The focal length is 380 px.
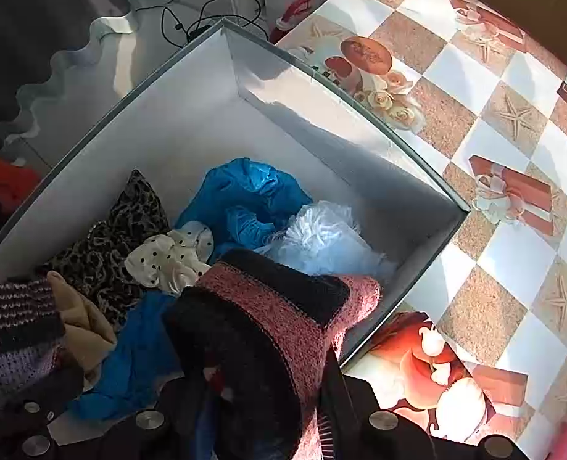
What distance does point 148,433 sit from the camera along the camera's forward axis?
7.2 centimetres

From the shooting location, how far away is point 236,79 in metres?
0.30

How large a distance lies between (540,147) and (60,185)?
1.349 ft

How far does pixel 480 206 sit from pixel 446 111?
0.306ft

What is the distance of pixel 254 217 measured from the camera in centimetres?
24.9

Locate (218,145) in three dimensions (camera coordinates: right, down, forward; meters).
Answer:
(-0.054, -0.071, 0.311)

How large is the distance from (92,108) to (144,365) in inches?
38.40

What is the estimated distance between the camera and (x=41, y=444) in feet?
0.20

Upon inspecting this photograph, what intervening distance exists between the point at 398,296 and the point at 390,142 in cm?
8.9

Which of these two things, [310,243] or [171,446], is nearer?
[171,446]

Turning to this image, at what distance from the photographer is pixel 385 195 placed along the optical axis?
26.7 cm

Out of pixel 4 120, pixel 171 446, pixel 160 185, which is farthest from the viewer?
pixel 4 120

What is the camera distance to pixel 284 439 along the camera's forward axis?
0.304 feet

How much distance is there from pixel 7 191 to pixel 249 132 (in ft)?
1.66

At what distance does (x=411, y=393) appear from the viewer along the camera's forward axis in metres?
0.20

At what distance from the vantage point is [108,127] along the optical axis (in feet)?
0.72

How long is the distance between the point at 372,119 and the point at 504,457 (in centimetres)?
18.5

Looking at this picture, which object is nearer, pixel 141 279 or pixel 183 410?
pixel 183 410

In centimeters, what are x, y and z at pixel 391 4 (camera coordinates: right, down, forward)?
(11.9, -24.7, 35.1)

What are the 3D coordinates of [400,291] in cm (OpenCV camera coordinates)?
(6.2, 3.2, 19.3)

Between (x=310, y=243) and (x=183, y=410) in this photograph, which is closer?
(x=183, y=410)

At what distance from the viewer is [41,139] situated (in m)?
0.96

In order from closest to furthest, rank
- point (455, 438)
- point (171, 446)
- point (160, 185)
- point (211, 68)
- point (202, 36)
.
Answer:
point (171, 446) → point (455, 438) → point (202, 36) → point (211, 68) → point (160, 185)
